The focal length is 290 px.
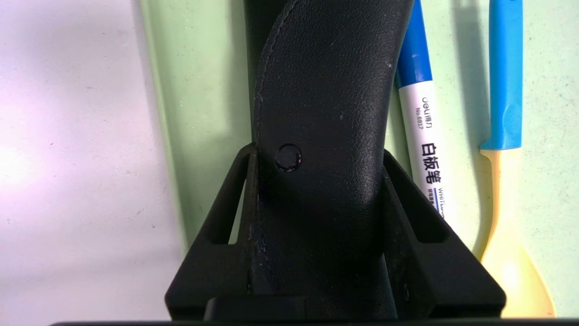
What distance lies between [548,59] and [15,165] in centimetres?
26.5

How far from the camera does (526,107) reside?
6.08 inches

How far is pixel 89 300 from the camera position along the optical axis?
131mm

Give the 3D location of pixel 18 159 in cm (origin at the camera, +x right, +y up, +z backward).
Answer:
(-11.6, 0.1, -12.5)

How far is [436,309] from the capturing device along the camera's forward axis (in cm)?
6.1

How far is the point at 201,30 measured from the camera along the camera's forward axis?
5.19 inches

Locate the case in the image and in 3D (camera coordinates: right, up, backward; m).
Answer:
(325,90), at (0.013, 0.023, -0.096)

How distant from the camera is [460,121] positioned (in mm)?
150

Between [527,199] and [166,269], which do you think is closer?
[166,269]

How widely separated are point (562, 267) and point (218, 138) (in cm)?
20.0

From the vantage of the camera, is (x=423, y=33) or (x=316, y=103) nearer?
(x=316, y=103)

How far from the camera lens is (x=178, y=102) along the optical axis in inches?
5.21

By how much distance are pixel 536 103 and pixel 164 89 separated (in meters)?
0.191

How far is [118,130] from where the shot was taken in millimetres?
130

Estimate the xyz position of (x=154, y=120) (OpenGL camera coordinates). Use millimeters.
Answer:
(-60, 18, -132)

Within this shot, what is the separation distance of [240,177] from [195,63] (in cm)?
6.4

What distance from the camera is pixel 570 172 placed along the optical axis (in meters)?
0.159

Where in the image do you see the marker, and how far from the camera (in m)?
[423,136], 0.137 m

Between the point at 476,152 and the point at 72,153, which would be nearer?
the point at 72,153
